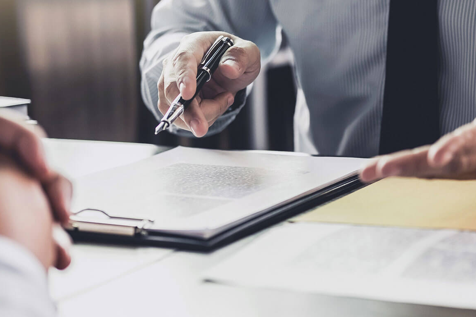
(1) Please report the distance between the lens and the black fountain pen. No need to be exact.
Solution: 0.98 m.
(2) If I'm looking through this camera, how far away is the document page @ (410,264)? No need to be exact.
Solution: 0.65 m.
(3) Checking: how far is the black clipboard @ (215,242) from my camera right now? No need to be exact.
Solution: 0.70 m.
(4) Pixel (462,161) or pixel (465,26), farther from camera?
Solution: Pixel (465,26).
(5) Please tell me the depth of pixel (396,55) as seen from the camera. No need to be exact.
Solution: 1.08 m.
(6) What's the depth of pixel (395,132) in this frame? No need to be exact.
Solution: 1.06 m.
